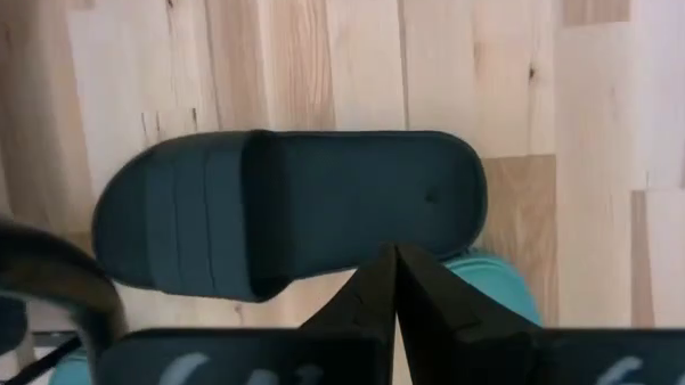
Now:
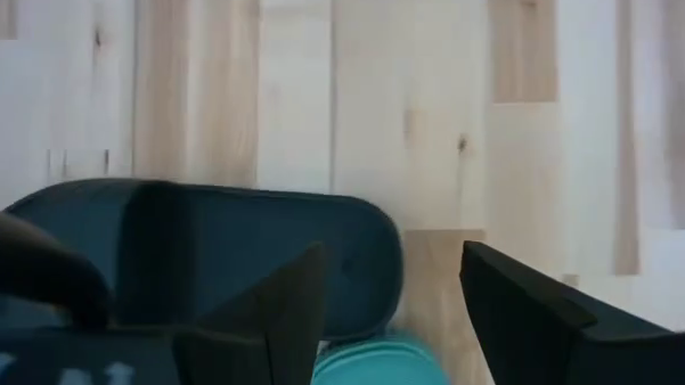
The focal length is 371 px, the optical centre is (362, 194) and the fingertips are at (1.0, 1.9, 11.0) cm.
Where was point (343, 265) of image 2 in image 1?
[428, 195]
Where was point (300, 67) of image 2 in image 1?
[367, 8]
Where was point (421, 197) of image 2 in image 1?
[493, 127]
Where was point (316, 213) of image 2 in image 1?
[398, 147]
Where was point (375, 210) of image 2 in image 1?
[458, 141]
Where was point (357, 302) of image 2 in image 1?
[444, 224]
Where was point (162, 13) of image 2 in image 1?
out of view
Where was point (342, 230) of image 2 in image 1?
[426, 163]
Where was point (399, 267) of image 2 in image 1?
[484, 191]
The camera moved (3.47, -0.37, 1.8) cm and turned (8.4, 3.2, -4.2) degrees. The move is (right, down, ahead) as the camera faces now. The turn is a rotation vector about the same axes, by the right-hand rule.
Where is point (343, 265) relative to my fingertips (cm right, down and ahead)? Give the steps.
Match in image 1: (428, 195)
Lens distortion: small
Without the rotation = (428, 195) rotated by (-8.4, -3.2, 4.2) degrees = (405, 254)
Disparity in x = 405 - 343 = 62 px
Pixels from centre = 405 - 362 = 43 px
Depth = (focal length · move right - pixels from centre · move ahead) / disparity = (371 · 3.47 - 43 · 1.8) / 62 = (1287.37 - 77.4) / 62 = 1209.97 / 62 = 19.5 cm
Right of the camera = (x - centre x) · depth / focal length = (343 - 362) · 19.5 / 371 = -1.0 cm
Down from the camera = (y - centre y) · depth / focal length = (265 - 194) · 19.5 / 371 = 3.7 cm
Offset = (right, down, depth) - fingertips = (-1.0, 3.7, 19.5) - (1.0, 1.9, 11.0) = (-2.0, 1.8, 8.5) cm
Would the fingertips close on that exact spot? no
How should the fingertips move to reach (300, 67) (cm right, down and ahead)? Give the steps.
Match in image 1: (367, 8)
Lens distortion: small
Without the rotation = (367, 8) rotated by (-8.4, -3.2, 4.2) degrees = (357, 72)
Disparity in x = 357 - 300 = 57 px
Pixels from centre = 357 - 362 = -5 px
Depth = (focal length · move right - pixels from centre · move ahead) / disparity = (371 · 3.47 - (-5) · 1.8) / 57 = (1287.37 - (-9)) / 57 = 1296.37 / 57 = 22.7 cm
Right of the camera = (x - centre x) · depth / focal length = (300 - 362) · 22.7 / 371 = -3.8 cm
Down from the camera = (y - centre y) · depth / focal length = (67 - 194) · 22.7 / 371 = -7.8 cm
Offset = (right, down, depth) - fingertips = (-3.8, -7.8, 22.7) - (1.0, 1.9, 11.0) = (-4.8, -9.7, 11.7) cm
Would the fingertips close on that exact spot? no
